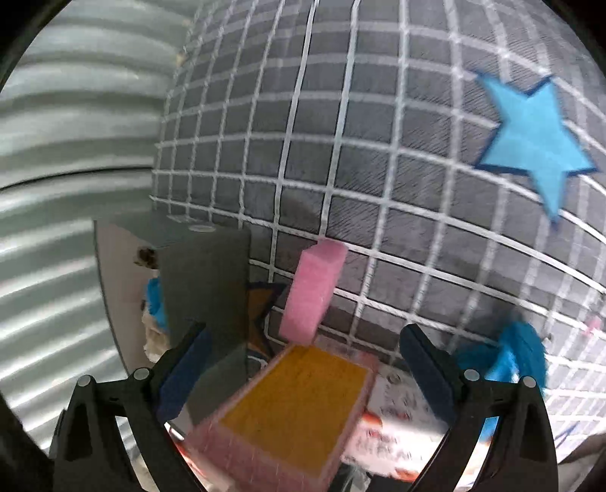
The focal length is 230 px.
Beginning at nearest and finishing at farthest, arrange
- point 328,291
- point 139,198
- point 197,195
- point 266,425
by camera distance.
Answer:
point 266,425 < point 328,291 < point 197,195 < point 139,198

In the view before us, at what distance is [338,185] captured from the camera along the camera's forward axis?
166 mm

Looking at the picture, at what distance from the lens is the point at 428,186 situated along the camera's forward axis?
13.7 centimetres

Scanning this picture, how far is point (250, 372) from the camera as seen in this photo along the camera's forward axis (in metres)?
0.259

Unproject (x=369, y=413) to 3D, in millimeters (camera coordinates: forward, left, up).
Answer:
(128, -43, -106)

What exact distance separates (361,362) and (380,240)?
0.099m

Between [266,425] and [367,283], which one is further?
[367,283]

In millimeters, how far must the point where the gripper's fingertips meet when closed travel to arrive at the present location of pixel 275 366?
54

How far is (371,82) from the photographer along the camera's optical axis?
13.3cm

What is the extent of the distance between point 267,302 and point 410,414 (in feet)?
0.531

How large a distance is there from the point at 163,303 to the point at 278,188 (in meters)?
0.127

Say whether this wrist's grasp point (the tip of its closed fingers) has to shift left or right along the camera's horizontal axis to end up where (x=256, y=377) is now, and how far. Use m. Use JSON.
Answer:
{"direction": "left", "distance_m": 0.035}

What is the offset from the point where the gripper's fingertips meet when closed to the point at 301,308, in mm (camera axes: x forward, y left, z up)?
(23, 4, 3)

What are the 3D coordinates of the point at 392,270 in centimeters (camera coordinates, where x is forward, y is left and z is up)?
(16.2, -6.3, -0.9)

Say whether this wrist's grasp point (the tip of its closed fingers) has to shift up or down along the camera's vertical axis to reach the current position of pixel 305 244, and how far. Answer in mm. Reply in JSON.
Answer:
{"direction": "up", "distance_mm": 47}

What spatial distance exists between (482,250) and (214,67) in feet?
1.055

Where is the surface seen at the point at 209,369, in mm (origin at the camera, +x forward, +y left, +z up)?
(191, 91, -106)

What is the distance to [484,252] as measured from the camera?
0.417 feet

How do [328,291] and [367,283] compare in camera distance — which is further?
[367,283]

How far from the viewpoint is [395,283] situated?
0.162 meters

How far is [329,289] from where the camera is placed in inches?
5.68

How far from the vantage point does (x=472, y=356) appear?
0.136 metres

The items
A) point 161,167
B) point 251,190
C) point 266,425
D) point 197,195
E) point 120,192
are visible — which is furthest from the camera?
point 120,192

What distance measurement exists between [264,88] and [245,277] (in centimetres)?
18.1

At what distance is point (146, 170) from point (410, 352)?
33.88 inches

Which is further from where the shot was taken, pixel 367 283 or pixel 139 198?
pixel 139 198

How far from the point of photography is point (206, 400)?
0.628ft
